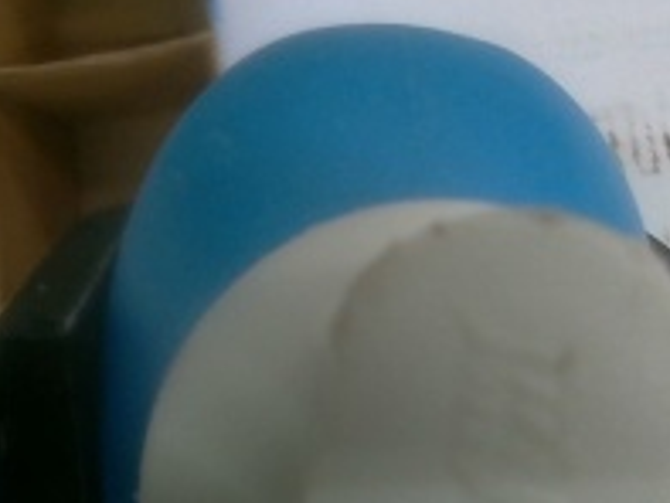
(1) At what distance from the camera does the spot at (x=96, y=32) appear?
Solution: 42.8 cm
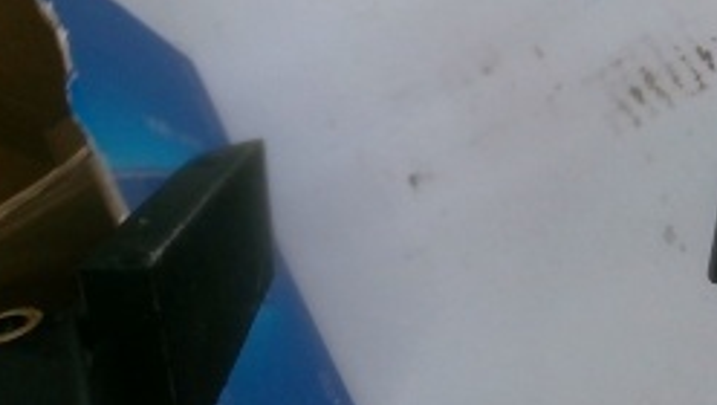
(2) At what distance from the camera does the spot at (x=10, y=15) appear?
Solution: 28.3 cm
